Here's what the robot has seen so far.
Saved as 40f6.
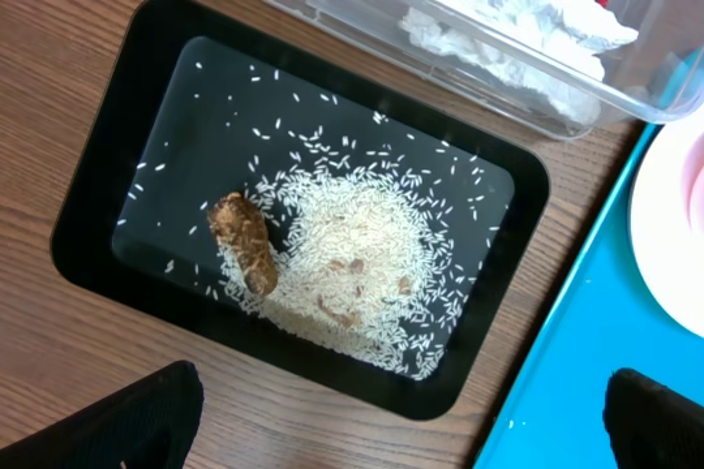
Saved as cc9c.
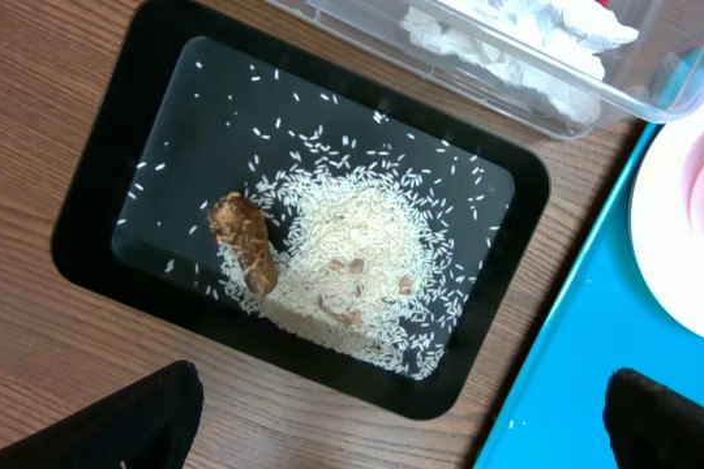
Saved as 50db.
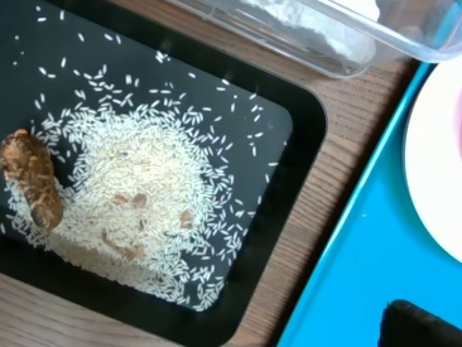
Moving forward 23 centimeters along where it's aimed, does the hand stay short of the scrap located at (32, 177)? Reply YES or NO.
NO
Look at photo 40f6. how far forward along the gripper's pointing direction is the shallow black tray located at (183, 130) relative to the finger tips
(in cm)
~21.7 centimeters
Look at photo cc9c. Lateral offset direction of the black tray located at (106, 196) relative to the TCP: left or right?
left
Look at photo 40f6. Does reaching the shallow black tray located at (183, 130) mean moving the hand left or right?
left
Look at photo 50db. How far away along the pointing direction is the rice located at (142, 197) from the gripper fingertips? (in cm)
~18.5 centimeters
